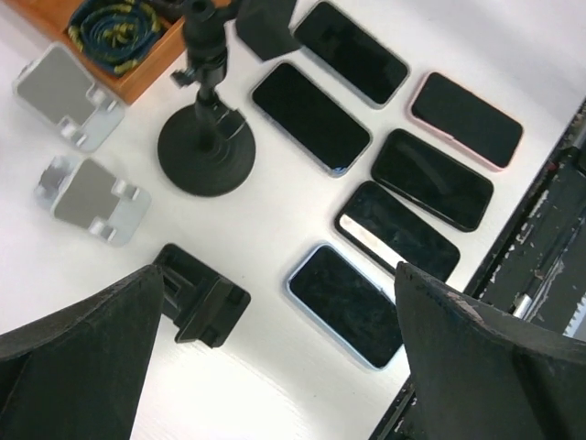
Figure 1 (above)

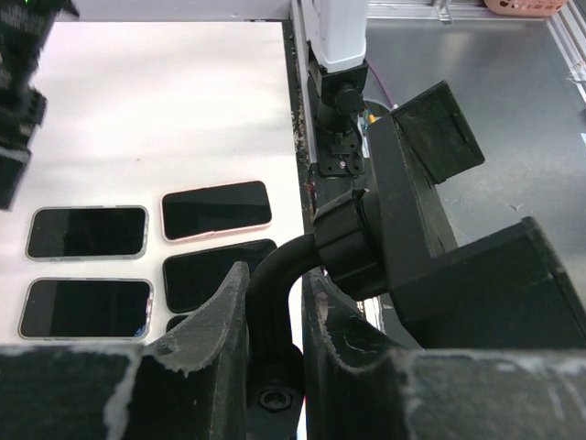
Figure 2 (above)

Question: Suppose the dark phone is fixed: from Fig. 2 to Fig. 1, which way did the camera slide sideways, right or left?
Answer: left

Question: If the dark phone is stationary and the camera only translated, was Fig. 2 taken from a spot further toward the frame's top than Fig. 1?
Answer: yes

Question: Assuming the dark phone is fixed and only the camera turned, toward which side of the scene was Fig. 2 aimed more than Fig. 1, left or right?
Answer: right

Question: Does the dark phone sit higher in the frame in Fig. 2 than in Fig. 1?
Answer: no

